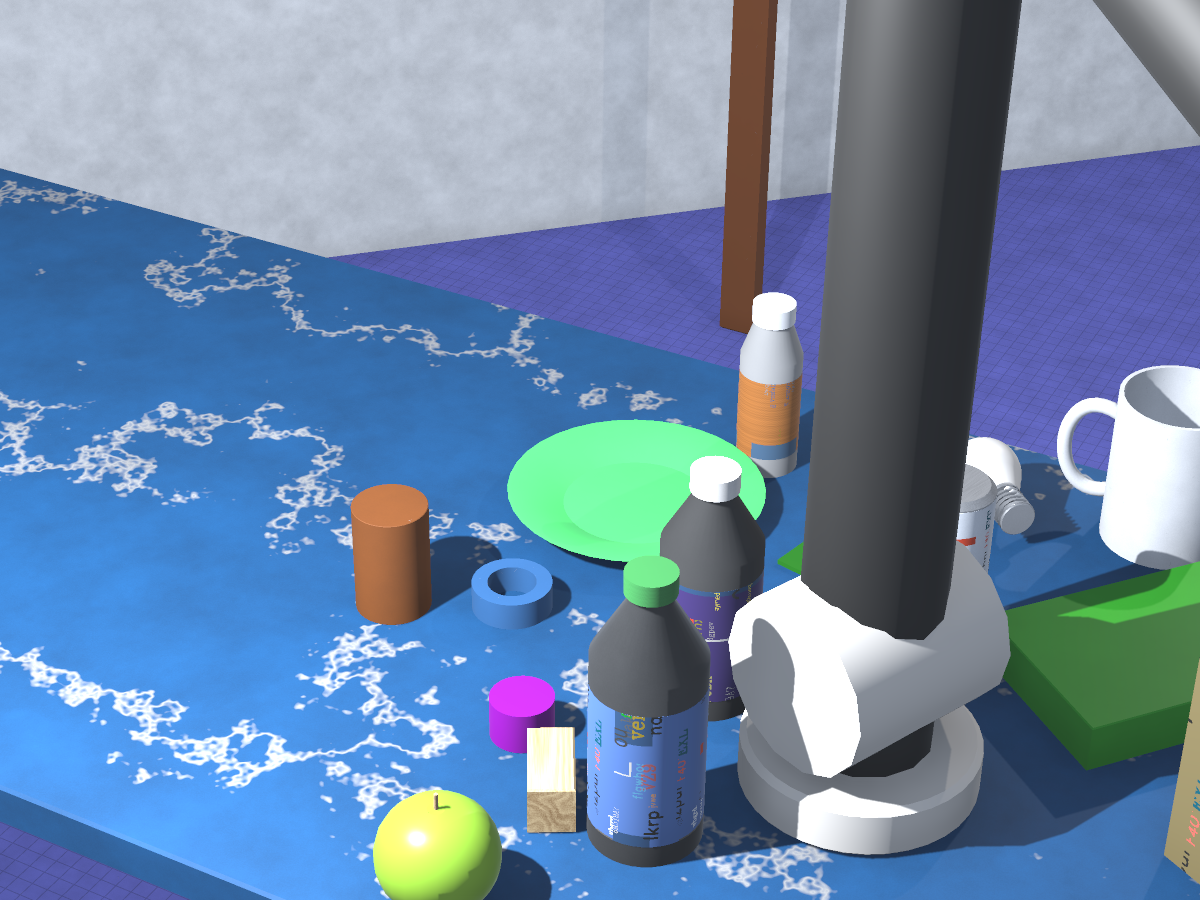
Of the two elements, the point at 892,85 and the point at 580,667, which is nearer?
the point at 892,85

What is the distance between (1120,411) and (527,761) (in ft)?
1.570

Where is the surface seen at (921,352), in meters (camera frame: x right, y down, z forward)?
(0.162, -0.049, 1.210)

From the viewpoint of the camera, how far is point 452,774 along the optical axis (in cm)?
141.5

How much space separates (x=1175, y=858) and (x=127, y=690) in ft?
2.081

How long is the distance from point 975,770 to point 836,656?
14.0 cm

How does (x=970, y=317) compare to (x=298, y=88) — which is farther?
(x=298, y=88)

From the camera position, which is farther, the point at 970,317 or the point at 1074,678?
the point at 1074,678

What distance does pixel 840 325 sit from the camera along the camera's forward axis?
1224 mm

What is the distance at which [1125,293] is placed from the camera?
3789mm

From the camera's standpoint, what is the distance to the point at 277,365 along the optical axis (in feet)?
5.949

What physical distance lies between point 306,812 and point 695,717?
244 mm

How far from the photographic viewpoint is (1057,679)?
4.742 ft

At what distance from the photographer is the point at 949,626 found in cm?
132.9

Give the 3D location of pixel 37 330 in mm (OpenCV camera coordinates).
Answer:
(-435, -92, 1854)

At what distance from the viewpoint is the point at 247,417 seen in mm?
1750

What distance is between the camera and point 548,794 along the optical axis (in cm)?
135.6
